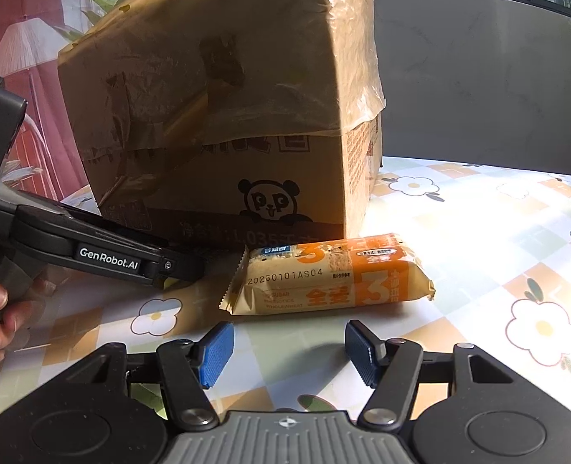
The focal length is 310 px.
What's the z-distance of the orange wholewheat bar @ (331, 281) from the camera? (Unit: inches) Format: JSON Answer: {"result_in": 6.9}
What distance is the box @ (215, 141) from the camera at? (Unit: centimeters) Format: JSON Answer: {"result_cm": 19.7}
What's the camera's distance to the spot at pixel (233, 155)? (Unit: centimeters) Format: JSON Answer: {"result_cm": 21.0}
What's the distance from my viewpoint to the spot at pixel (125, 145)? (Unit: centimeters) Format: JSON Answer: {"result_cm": 23.8}
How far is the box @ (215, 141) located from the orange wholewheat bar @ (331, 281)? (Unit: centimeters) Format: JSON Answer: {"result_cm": 11.6}
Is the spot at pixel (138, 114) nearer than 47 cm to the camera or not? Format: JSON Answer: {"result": true}
